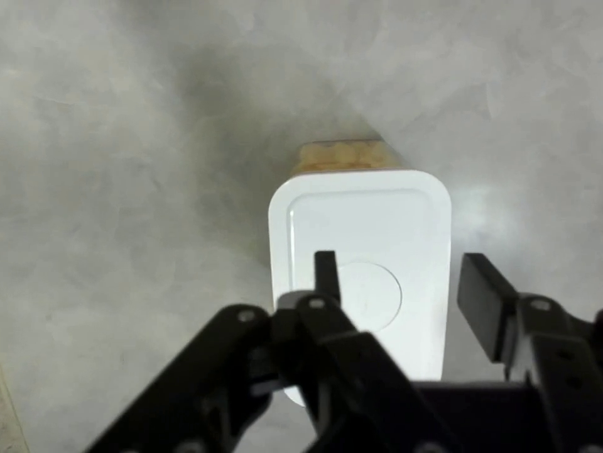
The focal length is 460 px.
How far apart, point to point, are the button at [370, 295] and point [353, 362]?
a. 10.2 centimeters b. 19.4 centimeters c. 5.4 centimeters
b

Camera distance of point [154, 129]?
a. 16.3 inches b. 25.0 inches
a

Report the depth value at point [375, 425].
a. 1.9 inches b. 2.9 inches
b

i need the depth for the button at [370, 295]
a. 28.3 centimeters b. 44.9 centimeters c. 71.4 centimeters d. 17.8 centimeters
a

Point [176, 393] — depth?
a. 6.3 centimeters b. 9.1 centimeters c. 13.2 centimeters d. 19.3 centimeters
b

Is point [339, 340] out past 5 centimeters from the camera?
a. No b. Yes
b

